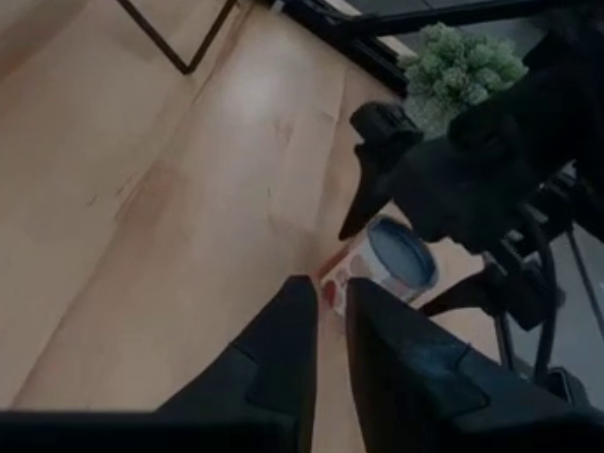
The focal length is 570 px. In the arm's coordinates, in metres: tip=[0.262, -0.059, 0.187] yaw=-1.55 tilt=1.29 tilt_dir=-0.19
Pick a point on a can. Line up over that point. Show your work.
Can: at (389, 257)
Going straight down, the gripper lands: below the picture
Gap right in the picture ~ 0.162 m
Gap up in the picture ~ 0.209 m
Picture right, in the arm's axes = (cos(yaw), sin(yaw)) = (cos(-1.55), sin(-1.55)) = (0.021, -1.000)
Picture up, in the arm's axes = (-sin(yaw), cos(yaw)) = (1.000, 0.021)
Move = gap right * picture right + gap up * picture up = 0.162 * (0.021, -1.000) + 0.209 * (1.000, 0.021) = (0.212, -0.158) m
Target = tip + move = (0.262, -0.059) + (0.212, -0.158) = (0.474, -0.217) m
Length of the move = sqrt(0.212**2 + (-0.158)**2) = 0.264 m
Lined up before moving (within 0.02 m)? 0.264 >= 0.02, so no
